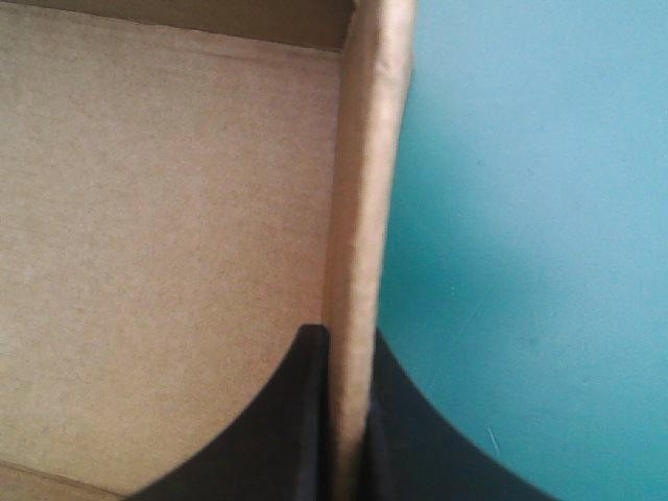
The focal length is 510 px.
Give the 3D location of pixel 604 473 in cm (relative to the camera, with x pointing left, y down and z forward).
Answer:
(-8.9, 8.1, 17.1)

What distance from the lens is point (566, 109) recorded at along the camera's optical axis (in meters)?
0.160

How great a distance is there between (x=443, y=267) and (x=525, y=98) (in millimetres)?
59

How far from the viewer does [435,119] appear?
167mm

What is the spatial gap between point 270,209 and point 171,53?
2.35 inches

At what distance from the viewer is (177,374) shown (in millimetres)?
186

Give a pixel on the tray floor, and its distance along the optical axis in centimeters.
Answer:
(156, 240), 18.0 centimeters

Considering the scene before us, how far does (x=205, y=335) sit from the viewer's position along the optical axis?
0.183 m

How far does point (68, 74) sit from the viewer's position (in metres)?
0.176

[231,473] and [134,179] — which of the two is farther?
[134,179]

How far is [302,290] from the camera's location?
0.177 m

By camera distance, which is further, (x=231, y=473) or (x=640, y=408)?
(x=640, y=408)

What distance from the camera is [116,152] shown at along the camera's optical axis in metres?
0.177

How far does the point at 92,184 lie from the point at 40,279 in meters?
0.041

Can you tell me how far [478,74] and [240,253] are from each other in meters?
0.097

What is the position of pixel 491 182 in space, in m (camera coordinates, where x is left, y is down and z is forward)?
(-0.051, -0.014, 0.166)

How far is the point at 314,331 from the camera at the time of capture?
0.114 metres
